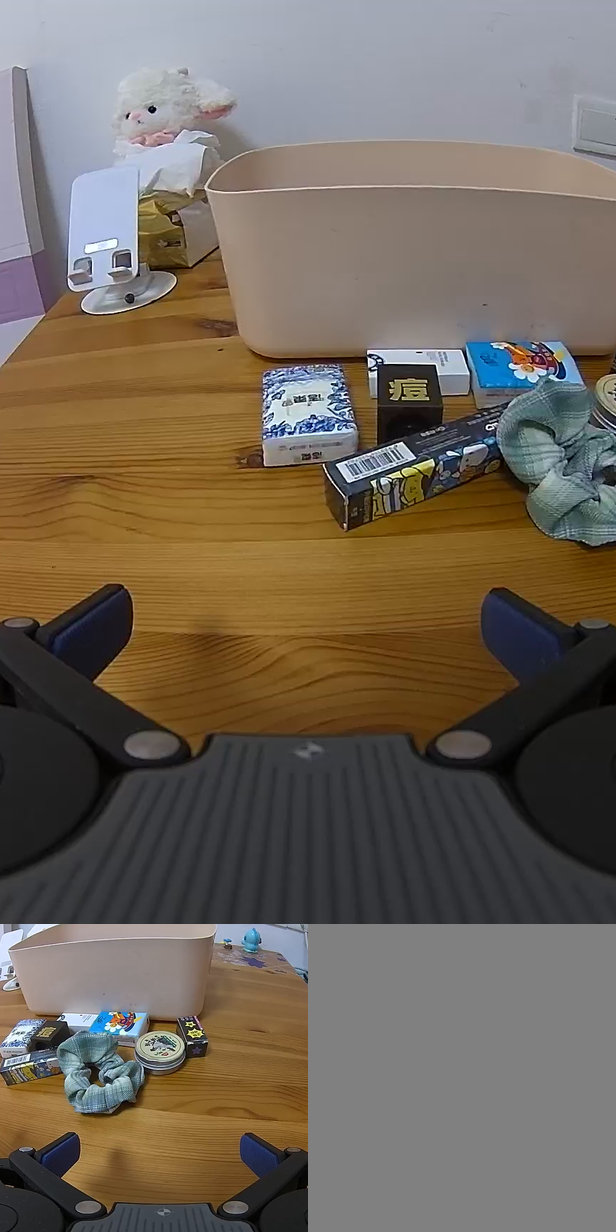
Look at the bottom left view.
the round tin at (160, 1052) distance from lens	25.4 centimeters
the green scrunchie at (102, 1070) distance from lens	23.9 centimeters
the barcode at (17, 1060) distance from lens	25.2 centimeters
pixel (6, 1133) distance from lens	21.1 centimeters
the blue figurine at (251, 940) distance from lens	56.4 centimeters
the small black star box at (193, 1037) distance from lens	26.9 centimeters
